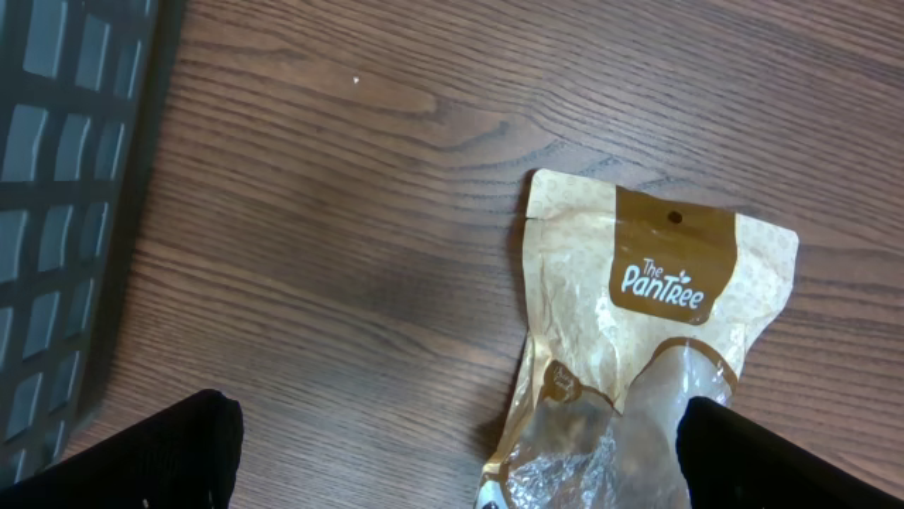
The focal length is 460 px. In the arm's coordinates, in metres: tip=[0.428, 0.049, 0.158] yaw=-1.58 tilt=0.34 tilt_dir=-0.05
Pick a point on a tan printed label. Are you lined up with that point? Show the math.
Tan printed label: at (675, 246)
Going straight down, the gripper lands at: (448, 282)
Offset right in the picture ≈ 0.113 m
Offset up in the picture ≈ 0.024 m
Picture right, in the arm's axes = (cos(yaw), sin(yaw)) = (cos(-1.58), sin(-1.58)) = (-0.009, -1.000)
Picture up, in the arm's axes = (-sin(yaw), cos(yaw)) = (1.000, -0.009)
Move = offset right · picture right + offset up · picture up = 0.113 · (-0.009, -1.000) + 0.024 · (1.000, -0.009) = (0.023, -0.113) m
Goal = tip + move = (0.428, 0.049) + (0.023, -0.113) = (0.451, -0.064) m
Length of the move = √(0.023² + (-0.113)²) = 0.115 m
Lined up (within 0.02 m)? 0.115 ≥ 0.02, so no
